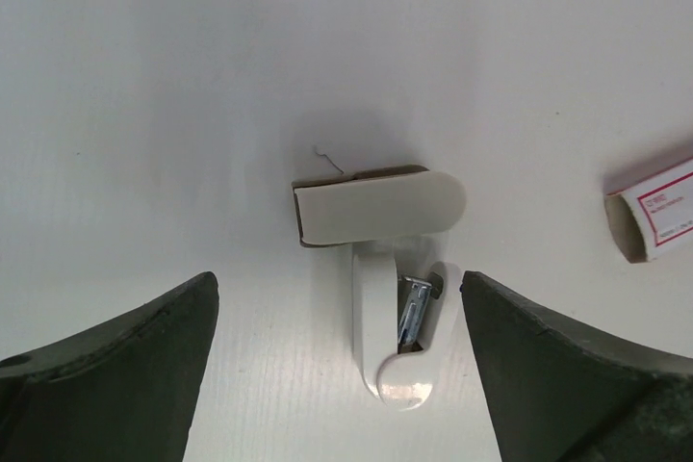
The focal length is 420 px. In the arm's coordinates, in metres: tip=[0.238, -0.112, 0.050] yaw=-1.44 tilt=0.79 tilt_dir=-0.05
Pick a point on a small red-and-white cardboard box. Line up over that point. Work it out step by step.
Small red-and-white cardboard box: pixel (683, 201)
Spot straight below the gripper: (324, 263)
Error right in the picture ≈ 0.173 m
Error up in the picture ≈ 0.027 m
Picture right, in the arm's axes = (cos(yaw), sin(yaw)) = (cos(-1.44), sin(-1.44)) = (0.130, -0.991)
Picture up, in the arm's axes = (-sin(yaw), cos(yaw)) = (0.991, 0.130)
Move = error right × picture right + error up × picture up = 0.173 × (0.130, -0.991) + 0.027 × (0.991, 0.130) = (0.049, -0.168) m
Goal = tip + move = (0.238, -0.112) + (0.049, -0.168) = (0.287, -0.280) m
Distance to move = √(0.049² + (-0.168)²) = 0.175 m
Lined up before moving (within 0.02 m)? 0.175 ≥ 0.02, so no
